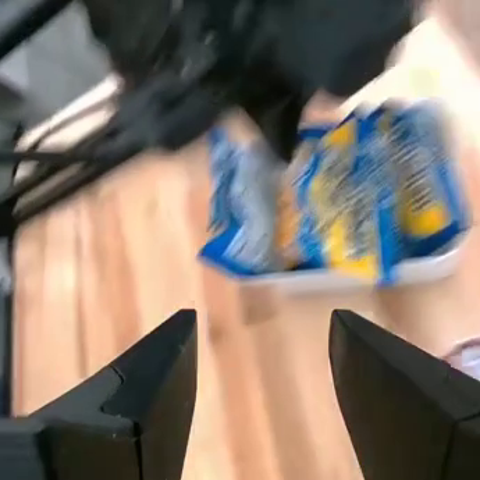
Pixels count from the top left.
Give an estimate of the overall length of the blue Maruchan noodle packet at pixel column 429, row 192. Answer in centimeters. 11.1
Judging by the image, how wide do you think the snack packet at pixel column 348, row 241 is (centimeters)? 7.2
